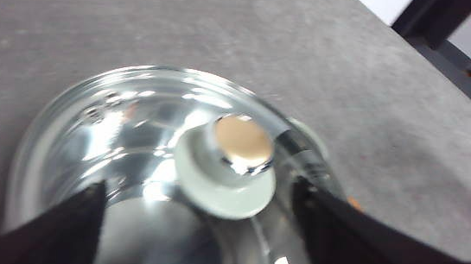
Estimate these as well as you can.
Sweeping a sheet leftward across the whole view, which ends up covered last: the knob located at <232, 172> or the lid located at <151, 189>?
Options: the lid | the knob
the lid
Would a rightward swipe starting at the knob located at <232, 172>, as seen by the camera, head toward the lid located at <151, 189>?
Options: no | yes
no
